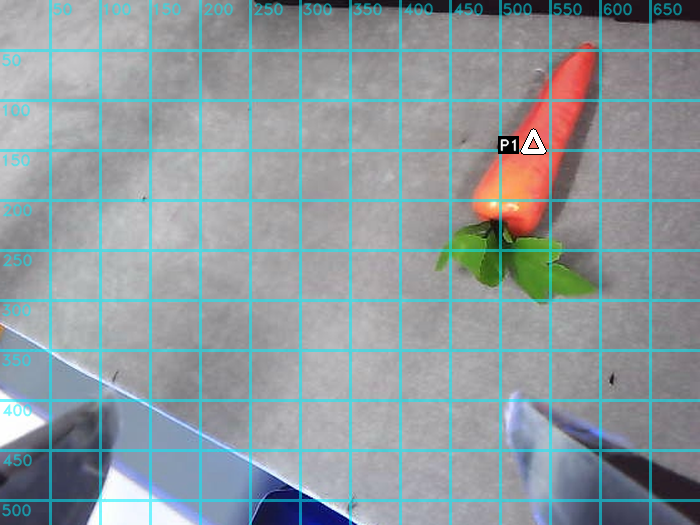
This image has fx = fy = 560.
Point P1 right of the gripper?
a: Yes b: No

a: Yes

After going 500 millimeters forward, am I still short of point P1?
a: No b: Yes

a: No

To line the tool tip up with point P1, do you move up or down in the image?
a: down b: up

b: up

